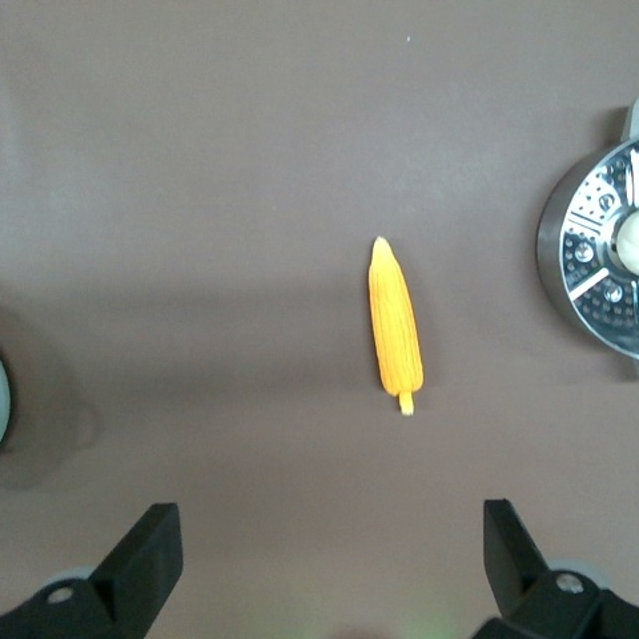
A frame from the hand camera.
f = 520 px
Input: Which way and how far, horizontally and vertically, to line the fingers up with the corn @ (393, 318)? A rough figure will do. Reply in plain English.
Output: To line the gripper up with the corn @ (393, 318), it should move 4 centimeters to the right and 1 centimeter up.
